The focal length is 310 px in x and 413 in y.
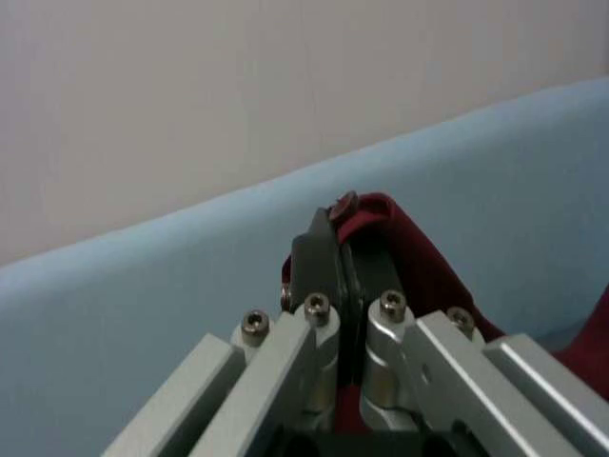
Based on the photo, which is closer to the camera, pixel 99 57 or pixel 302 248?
pixel 302 248

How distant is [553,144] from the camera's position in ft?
1.91

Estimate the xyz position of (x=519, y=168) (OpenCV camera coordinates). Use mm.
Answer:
(417, -90, 584)

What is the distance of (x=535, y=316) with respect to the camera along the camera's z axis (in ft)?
2.15

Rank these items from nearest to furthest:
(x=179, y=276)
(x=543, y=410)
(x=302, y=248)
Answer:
(x=543, y=410)
(x=302, y=248)
(x=179, y=276)

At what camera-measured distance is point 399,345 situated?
0.09 meters

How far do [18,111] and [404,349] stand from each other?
30.05 inches

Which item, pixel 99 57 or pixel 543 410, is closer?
pixel 543 410

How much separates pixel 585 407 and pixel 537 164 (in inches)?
26.34

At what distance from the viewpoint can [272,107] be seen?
0.64 m

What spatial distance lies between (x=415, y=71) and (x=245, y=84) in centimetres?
36.9

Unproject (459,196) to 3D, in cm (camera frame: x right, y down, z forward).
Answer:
(29.9, -4.9, 58.1)

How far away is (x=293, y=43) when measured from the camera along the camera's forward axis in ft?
2.04

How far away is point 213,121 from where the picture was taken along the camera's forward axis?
24.89 inches

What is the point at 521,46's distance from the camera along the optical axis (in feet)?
2.25

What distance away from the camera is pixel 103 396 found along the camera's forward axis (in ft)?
1.89

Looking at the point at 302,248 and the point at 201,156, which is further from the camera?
the point at 201,156

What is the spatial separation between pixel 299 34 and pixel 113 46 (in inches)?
13.97

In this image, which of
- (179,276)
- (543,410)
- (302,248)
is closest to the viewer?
(543,410)

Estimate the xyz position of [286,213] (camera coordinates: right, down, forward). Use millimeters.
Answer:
(-27, -24, 566)

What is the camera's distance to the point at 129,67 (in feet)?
1.92

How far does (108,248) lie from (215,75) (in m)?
0.32

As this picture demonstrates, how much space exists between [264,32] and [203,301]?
16.17 inches
